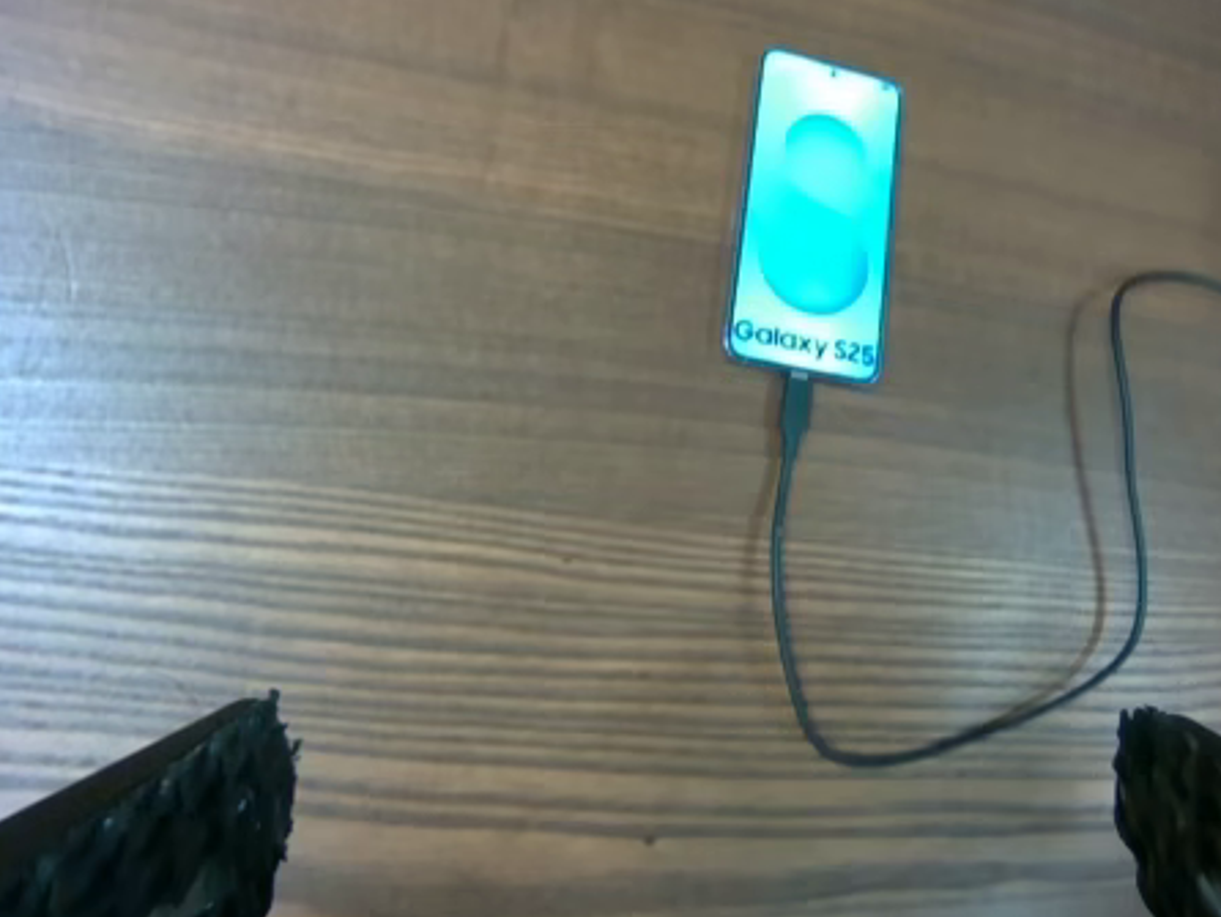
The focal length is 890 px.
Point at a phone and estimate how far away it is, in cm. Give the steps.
Pixel: (819, 173)
Opposite edges: (742, 208), (891, 224)
Apparent span = √((891 − 742)² + (224 − 208)²) = 150 px
Physical span ≈ 6.9 cm
Distance from the camera = focal length × physical span / apparent span = 890 × 6.9 / 150 = 40.9 cm
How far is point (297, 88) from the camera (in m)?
0.339
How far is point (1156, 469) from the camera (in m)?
0.433
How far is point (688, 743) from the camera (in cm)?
34.6
